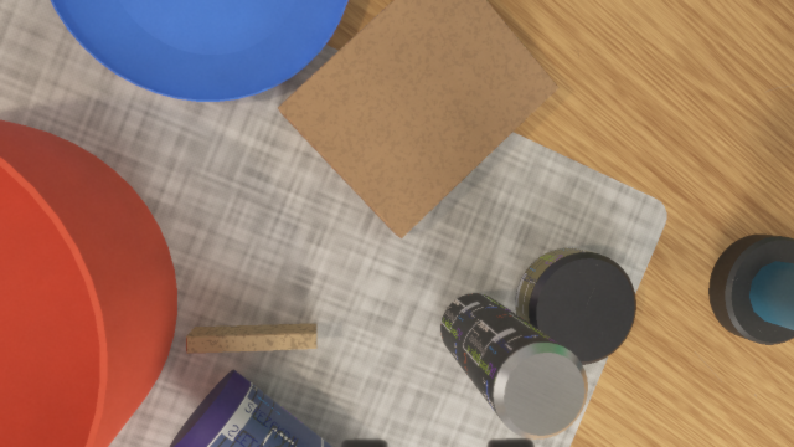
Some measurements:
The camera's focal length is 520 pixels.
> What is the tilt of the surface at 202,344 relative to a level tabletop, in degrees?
1
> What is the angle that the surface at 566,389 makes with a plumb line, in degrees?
90
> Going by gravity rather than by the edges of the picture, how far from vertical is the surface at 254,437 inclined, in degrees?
56
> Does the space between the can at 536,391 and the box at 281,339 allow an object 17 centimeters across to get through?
No
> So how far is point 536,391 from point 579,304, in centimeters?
13
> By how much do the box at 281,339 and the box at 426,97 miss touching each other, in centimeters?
9
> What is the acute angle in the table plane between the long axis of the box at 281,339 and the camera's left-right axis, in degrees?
0
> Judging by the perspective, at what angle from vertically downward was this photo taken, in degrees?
9
